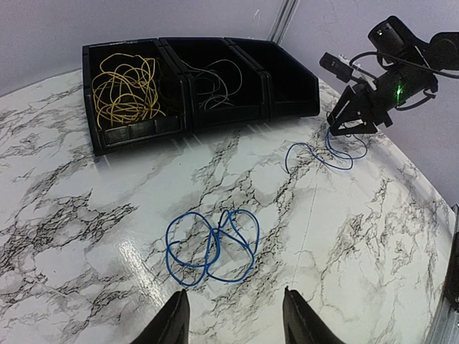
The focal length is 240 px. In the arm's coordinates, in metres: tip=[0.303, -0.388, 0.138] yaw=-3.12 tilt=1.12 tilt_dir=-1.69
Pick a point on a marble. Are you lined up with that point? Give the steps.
Marble: at (357, 238)
Going straight down, the gripper lands at: (196, 321)
Offset right in the picture ≈ 0.209 m
Offset up in the picture ≈ 0.101 m
Picture right, in the arm's axes = (cos(yaw), sin(yaw)) = (cos(-3.12), sin(-3.12)) = (-1.000, -0.022)
Picture up, in the arm's axes = (-sin(yaw), cos(yaw)) = (0.022, -1.000)
Move = offset right × picture right + offset up × picture up = 0.209 × (-1.000, -0.022) + 0.101 × (0.022, -1.000) = (-0.207, -0.106) m
Target = tip + move = (0.303, -0.388) + (-0.207, -0.106) = (0.096, -0.494) m
Distance to move = √((-0.207)² + (-0.106)²) = 0.233 m
Lined up (within 0.02 m)? 0.233 ≥ 0.02, so no
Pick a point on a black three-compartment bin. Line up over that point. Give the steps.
Black three-compartment bin: at (241, 87)
Going straight down, the gripper lands at: (196, 321)
Offset right in the picture ≈ 0.036 m
Offset up in the picture ≈ 0.318 m
Picture right, in the arm's axes = (cos(yaw), sin(yaw)) = (cos(-3.12), sin(-3.12)) = (-1.000, -0.022)
Picture up, in the arm's axes = (-sin(yaw), cos(yaw)) = (0.022, -1.000)
Move = offset right × picture right + offset up × picture up = 0.036 × (-1.000, -0.022) + 0.318 × (0.022, -1.000) = (-0.029, -0.319) m
Target = tip + move = (0.303, -0.388) + (-0.029, -0.319) = (0.274, -0.707) m
Distance to move = √((-0.029)² + (-0.319)²) = 0.320 m
Already lined up (within 0.02 m)? 0.320 ≥ 0.02, so no
